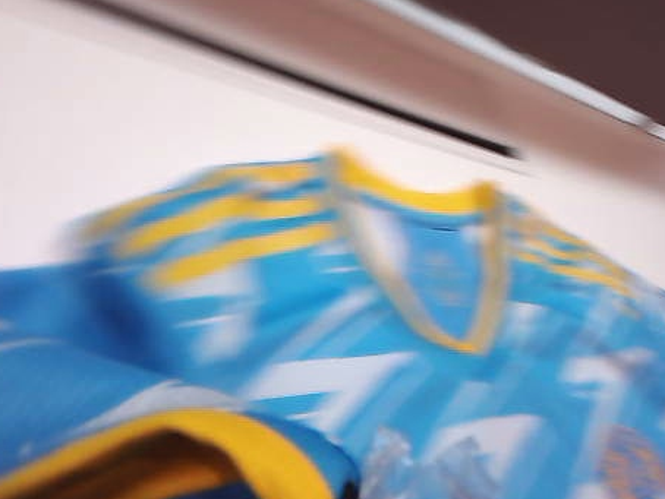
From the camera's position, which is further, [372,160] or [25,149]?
[372,160]

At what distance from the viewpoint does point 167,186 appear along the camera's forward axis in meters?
0.307

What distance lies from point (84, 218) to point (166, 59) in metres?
0.123

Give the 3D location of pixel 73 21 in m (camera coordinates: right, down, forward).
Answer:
(-0.125, -0.111, 0.335)

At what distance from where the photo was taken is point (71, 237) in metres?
0.261

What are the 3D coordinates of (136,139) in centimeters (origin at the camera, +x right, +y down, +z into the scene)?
(-8.9, -5.0, 31.4)

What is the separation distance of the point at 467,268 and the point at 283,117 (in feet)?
0.458

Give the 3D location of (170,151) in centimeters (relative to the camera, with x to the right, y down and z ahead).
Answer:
(-7.6, -4.6, 32.1)

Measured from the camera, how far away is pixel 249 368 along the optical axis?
10.22 inches

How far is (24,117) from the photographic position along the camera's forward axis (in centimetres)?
28.6

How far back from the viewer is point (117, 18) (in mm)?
355

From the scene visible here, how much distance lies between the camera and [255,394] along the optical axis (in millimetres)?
254

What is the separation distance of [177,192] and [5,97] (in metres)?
0.077

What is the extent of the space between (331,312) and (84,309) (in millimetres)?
108

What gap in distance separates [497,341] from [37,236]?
0.232m

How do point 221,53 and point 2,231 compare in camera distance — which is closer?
point 2,231

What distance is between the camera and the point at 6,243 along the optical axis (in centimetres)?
25.1

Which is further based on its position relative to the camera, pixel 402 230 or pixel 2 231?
pixel 402 230

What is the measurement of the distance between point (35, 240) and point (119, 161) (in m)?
0.058

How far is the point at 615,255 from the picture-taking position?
0.538 metres

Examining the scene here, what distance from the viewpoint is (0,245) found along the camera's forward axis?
250 millimetres
